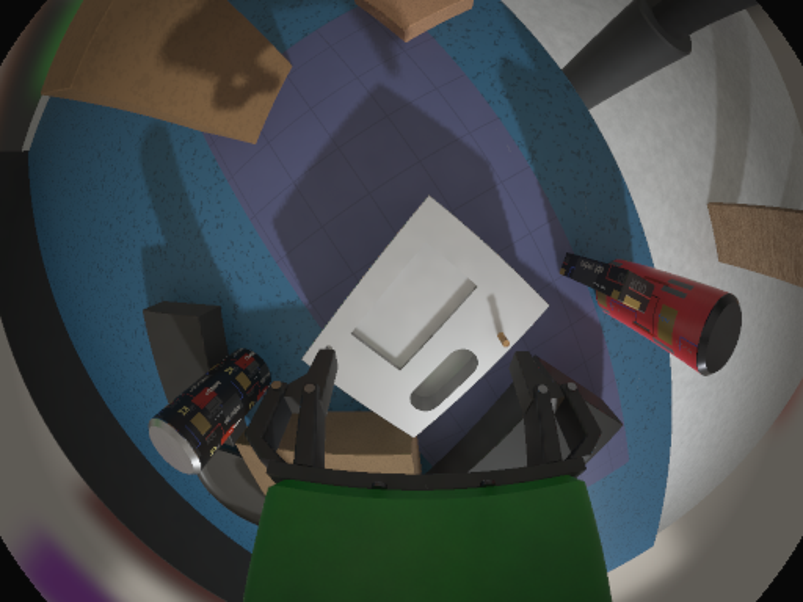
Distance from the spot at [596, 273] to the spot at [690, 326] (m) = 0.076
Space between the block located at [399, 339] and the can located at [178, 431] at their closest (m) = 0.074
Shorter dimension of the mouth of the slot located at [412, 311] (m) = 0.042
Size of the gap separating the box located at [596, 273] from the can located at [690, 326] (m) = 0.011
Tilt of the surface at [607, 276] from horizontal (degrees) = 90
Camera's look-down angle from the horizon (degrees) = 74
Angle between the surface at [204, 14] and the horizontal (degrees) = 90
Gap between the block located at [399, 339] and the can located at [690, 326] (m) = 0.071
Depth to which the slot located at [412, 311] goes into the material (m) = 0.004
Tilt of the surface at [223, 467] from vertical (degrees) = 90
